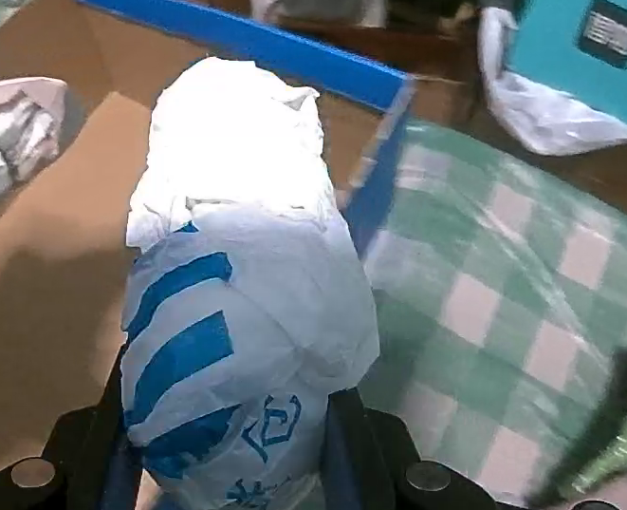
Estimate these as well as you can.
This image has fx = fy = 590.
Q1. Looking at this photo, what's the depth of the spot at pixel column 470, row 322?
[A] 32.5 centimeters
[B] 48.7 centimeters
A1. A

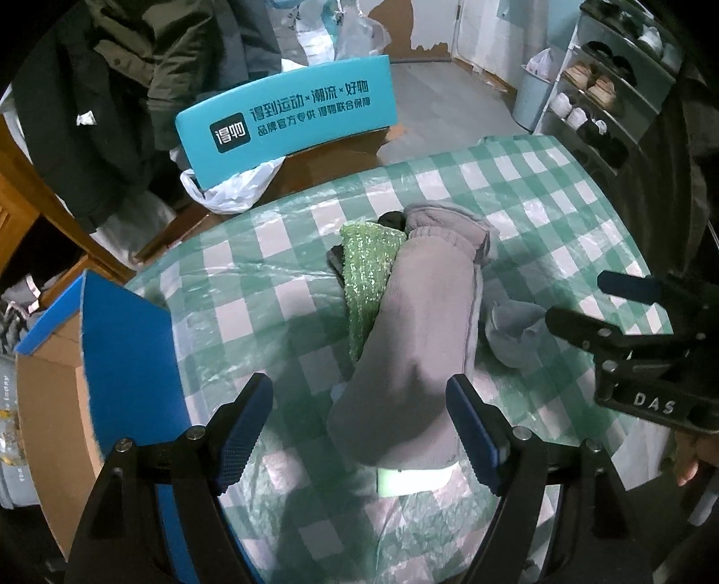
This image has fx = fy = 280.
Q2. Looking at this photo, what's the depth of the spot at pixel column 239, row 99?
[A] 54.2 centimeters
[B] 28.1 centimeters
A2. B

